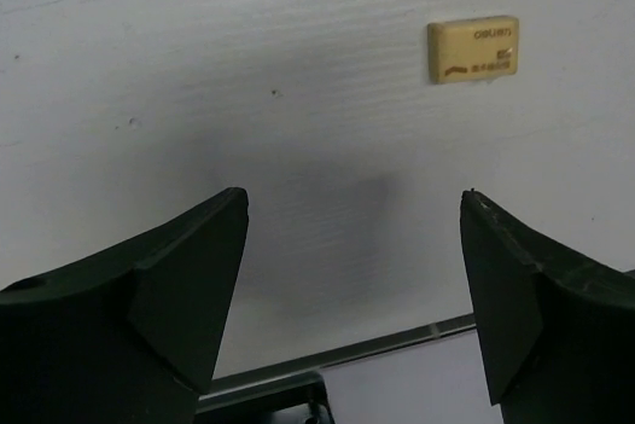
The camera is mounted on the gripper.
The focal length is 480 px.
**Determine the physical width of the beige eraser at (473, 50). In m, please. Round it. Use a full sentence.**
The span of the beige eraser at (473, 50) from edge to edge is 0.02 meters.

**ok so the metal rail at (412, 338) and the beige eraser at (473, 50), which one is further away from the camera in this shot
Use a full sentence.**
Of the pair the metal rail at (412, 338) and the beige eraser at (473, 50), the one farther out is the metal rail.

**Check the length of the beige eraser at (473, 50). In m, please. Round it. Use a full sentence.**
Measured along its longest side, the beige eraser at (473, 50) is about 0.03 meters.

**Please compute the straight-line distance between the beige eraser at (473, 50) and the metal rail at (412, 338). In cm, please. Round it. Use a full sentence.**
The beige eraser at (473, 50) and the metal rail at (412, 338) sit about 15 centimeters from each other.

